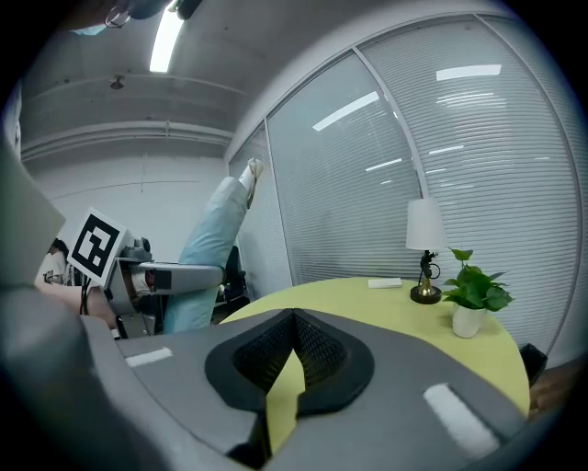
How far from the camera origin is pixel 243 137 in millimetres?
1602

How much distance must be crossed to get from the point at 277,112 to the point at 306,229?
4.025ft

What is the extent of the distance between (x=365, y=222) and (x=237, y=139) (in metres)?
2.101

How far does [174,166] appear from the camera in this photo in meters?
1.618

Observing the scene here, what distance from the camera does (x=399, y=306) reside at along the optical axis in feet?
1.355

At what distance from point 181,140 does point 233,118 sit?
3.159ft

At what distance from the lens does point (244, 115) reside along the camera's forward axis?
1538 millimetres

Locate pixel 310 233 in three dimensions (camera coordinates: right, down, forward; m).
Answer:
(0.130, -0.029, 1.073)

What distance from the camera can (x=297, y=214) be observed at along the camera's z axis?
3.759 ft

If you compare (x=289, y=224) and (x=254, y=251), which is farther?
(x=254, y=251)

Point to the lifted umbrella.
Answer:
(212,236)

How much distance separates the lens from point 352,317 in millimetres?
434

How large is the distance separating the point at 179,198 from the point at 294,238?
73.52 inches

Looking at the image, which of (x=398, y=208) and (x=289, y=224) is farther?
(x=289, y=224)

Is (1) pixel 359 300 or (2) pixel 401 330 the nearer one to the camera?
(2) pixel 401 330

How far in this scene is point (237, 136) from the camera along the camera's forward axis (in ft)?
5.695

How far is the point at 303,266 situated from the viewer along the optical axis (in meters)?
1.175

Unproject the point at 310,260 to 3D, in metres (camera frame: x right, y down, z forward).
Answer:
(0.129, 0.195, 1.116)
